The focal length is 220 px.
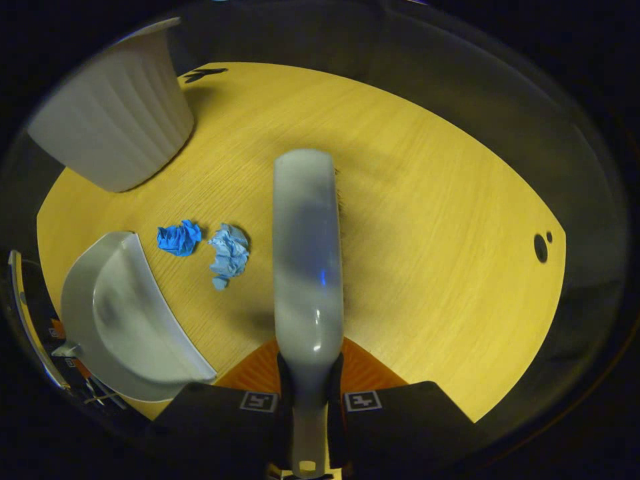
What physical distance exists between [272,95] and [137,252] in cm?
31.8

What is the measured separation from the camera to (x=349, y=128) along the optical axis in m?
0.24

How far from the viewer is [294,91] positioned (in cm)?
26.7

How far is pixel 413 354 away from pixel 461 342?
6.1 cm

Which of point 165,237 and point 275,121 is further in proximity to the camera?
point 275,121

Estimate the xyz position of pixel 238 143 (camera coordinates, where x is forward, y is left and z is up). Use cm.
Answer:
(21.9, 9.6, 13.2)

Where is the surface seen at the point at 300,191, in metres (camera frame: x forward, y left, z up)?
(0.101, 0.009, 0.027)

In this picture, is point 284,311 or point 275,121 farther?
point 275,121

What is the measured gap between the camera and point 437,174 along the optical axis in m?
0.23

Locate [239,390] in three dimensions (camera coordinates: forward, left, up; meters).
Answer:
(0.062, 0.032, -0.070)

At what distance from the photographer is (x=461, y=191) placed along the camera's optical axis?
0.23 m

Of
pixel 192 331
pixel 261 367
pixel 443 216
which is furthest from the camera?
pixel 443 216

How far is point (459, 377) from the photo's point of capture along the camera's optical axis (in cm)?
14.6

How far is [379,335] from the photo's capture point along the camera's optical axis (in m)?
0.16

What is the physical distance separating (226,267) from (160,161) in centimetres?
17.5

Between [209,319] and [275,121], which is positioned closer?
[209,319]

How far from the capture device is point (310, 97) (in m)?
0.26

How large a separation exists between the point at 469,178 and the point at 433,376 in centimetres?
28.3

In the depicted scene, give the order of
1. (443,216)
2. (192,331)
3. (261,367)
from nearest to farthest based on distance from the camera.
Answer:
1. (261,367)
2. (192,331)
3. (443,216)

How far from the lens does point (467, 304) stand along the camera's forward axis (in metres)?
0.18

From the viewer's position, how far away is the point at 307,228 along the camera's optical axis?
0.10m

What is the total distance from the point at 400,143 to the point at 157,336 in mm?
376
